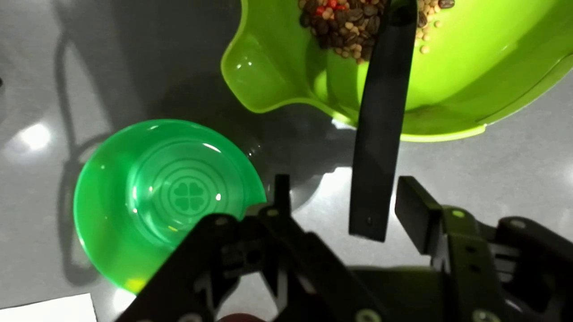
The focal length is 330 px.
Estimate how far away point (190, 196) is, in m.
0.248
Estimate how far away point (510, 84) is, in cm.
17.6
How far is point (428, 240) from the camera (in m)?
0.133
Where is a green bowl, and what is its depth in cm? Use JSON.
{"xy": [168, 173], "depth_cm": 24.5}
